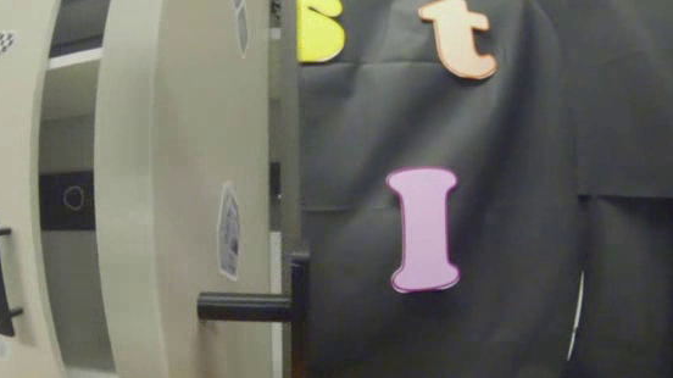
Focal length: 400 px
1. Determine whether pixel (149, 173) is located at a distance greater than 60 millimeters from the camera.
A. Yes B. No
A
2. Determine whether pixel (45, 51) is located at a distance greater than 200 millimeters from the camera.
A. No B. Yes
B
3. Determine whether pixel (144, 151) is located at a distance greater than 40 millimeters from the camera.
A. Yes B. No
A
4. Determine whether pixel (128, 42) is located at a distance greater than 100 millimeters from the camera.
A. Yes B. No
B
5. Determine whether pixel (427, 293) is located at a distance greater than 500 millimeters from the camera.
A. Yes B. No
A
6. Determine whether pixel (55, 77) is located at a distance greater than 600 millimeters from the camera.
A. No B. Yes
A
